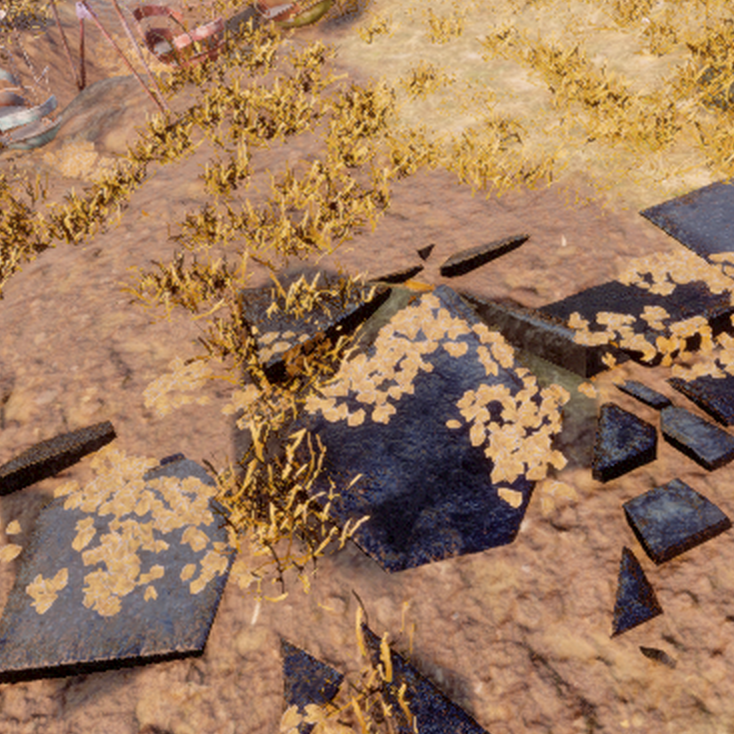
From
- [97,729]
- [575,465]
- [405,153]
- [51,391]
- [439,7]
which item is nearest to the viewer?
[97,729]

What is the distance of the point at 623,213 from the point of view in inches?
294

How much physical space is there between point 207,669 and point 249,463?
161cm

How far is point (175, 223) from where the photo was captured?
27.9ft

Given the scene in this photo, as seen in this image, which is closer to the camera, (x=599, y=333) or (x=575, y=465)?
(x=575, y=465)

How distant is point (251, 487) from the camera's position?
5.43m

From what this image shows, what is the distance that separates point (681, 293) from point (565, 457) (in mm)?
2261

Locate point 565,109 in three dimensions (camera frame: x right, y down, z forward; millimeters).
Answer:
(2909, -3805, 8984)

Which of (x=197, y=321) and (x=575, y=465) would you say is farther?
(x=197, y=321)

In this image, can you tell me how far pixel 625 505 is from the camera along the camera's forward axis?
5077 mm

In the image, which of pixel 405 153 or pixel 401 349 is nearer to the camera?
pixel 401 349

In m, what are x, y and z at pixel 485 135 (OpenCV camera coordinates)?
(1.73, -3.41, 8.98)

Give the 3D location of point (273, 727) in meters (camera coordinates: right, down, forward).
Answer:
(-0.62, 2.30, 4.57)

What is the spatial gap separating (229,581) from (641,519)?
3.13 m

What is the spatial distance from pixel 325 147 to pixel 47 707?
7.43 m

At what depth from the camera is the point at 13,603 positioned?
202 inches

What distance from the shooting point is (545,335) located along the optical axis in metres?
6.14

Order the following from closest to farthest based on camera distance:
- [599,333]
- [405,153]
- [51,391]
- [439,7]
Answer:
[599,333] → [51,391] → [405,153] → [439,7]

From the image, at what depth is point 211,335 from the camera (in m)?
7.00

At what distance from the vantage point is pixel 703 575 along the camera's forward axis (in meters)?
4.83

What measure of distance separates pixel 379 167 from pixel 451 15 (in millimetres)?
4672

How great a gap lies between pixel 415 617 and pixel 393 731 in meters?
0.70

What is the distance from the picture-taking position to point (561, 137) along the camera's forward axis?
8.64m
